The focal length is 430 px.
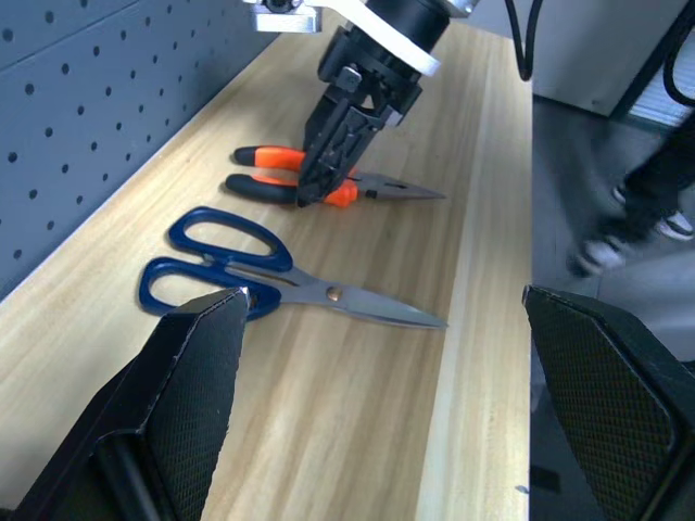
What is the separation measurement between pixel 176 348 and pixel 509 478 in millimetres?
193

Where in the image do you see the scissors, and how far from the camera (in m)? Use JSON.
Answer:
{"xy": [272, 281], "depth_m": 0.251}

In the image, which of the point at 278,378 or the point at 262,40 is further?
the point at 262,40

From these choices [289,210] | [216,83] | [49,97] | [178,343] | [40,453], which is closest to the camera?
[178,343]

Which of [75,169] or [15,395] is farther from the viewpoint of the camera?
[75,169]

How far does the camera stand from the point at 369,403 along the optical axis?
0.708 ft

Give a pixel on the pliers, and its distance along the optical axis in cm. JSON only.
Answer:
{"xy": [343, 194], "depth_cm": 29.7}

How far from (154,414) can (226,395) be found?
0.028 meters

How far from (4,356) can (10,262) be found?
6.5 cm

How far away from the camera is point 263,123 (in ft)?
1.134

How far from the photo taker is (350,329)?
240 millimetres

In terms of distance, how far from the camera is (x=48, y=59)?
8.49 inches

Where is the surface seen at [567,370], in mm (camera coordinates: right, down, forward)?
(44, 21, 84)

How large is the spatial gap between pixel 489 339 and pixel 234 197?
190 mm

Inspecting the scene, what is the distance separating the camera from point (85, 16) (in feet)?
0.750

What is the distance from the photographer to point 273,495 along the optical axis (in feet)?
0.597

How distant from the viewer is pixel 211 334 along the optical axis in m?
0.081

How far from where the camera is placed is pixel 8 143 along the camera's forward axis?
215 mm

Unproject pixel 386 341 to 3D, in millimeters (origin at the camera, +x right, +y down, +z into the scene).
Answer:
(22, 43, 239)
